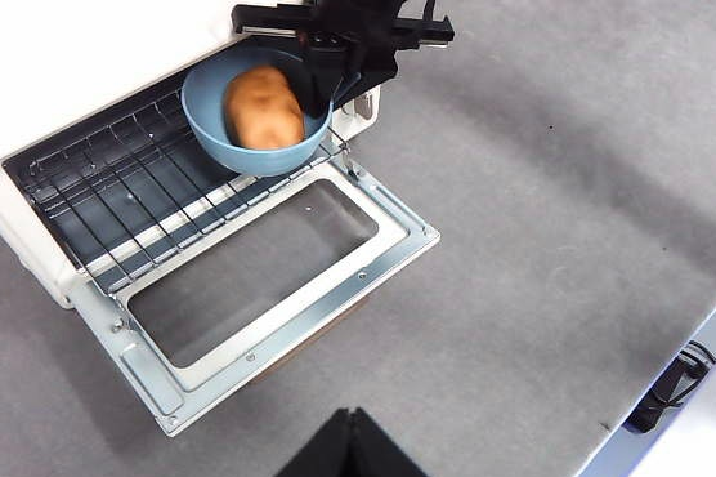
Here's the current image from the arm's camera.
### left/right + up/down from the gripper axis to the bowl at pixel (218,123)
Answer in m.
left 0.112 m, up 0.046 m

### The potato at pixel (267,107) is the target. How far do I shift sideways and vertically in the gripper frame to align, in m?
left 0.067 m, up 0.059 m

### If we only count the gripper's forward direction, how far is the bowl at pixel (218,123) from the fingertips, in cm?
about 41.3 cm

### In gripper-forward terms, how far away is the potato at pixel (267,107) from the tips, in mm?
about 388 mm

